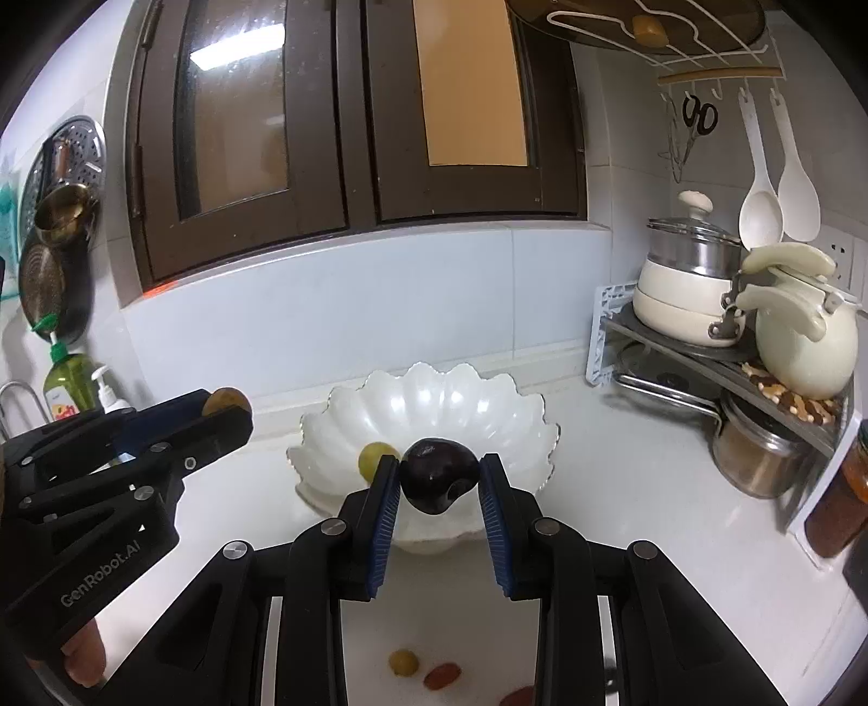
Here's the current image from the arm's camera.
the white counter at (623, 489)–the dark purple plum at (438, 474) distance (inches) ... 12.2
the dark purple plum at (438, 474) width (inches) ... 1.1
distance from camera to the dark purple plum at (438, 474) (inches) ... 4.4
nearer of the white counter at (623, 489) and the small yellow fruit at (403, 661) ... small yellow fruit
